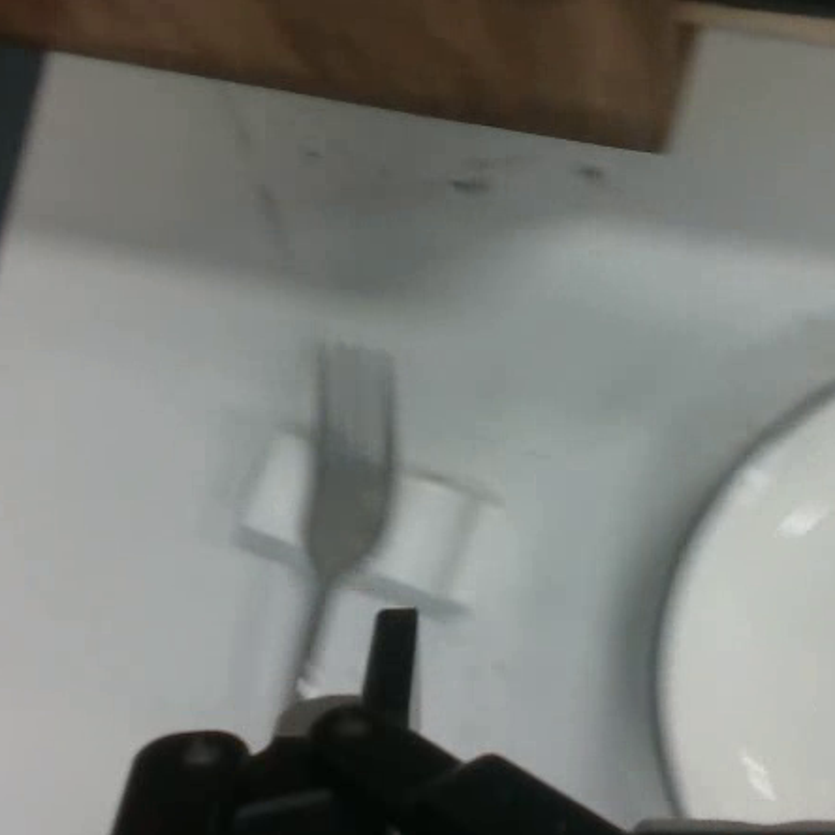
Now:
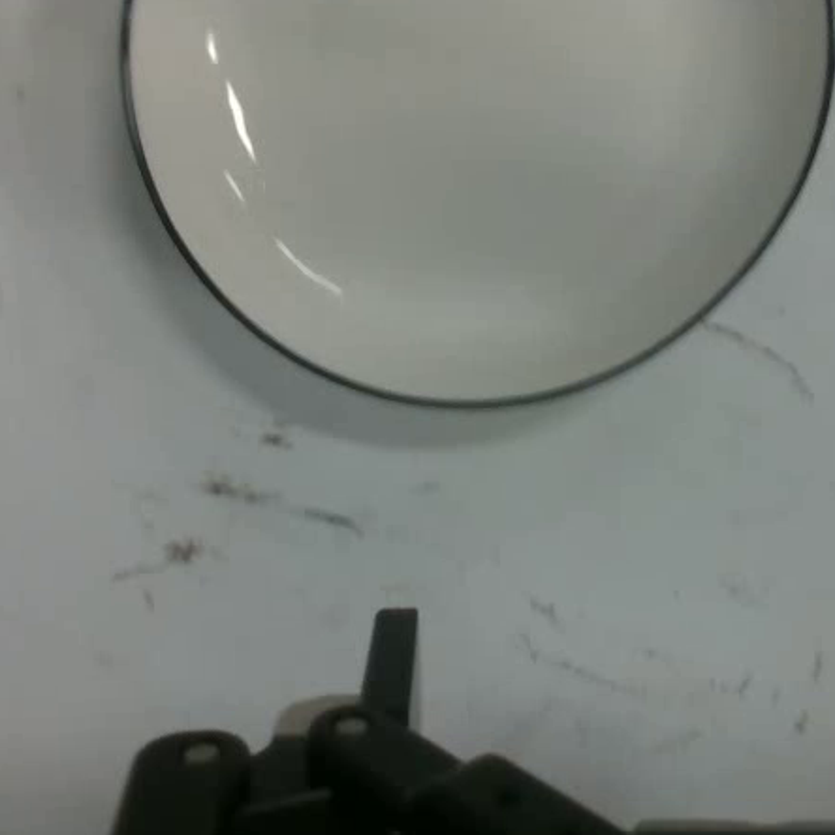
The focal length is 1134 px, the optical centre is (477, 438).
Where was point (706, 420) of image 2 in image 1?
out of view
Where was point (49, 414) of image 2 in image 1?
out of view
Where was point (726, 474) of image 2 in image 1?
out of view
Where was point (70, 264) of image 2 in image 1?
out of view
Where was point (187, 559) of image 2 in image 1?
out of view
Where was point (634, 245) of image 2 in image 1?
out of view
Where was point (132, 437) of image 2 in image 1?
out of view
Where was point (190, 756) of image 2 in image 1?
on the gripper
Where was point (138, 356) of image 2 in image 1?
out of view
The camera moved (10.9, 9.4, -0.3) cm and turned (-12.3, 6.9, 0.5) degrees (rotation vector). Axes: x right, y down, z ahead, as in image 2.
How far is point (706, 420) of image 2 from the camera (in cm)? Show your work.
Same point in image 1: out of view, so can't triangulate
Estimated depth ≈ 31.4 cm
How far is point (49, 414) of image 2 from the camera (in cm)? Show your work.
Same point in image 1: out of view, so can't triangulate
Estimated depth ≈ 32.6 cm
